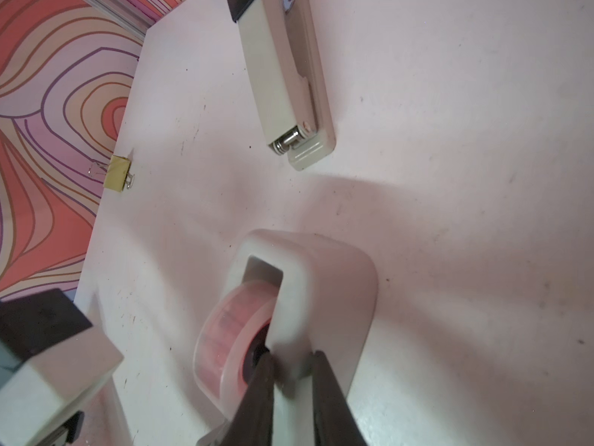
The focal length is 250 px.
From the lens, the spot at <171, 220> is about 281 millimetres away.
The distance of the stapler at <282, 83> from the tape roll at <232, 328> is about 121 millimetres.
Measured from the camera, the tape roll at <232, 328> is 108 millimetres away.
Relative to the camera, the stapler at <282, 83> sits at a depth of 142 millimetres.
